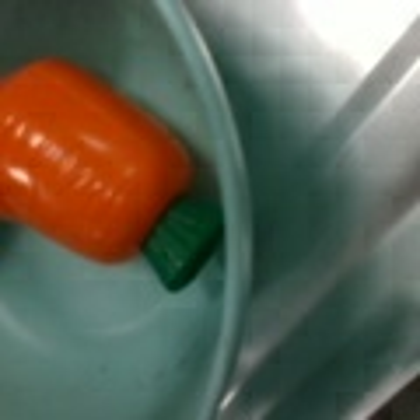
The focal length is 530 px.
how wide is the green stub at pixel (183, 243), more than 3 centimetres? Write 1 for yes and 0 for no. 0
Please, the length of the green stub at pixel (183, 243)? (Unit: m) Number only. 0.018
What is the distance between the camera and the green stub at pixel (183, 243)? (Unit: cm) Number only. 10.5
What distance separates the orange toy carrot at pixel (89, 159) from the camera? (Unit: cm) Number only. 10.4
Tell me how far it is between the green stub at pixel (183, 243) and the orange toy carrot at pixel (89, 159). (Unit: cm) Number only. 2.5
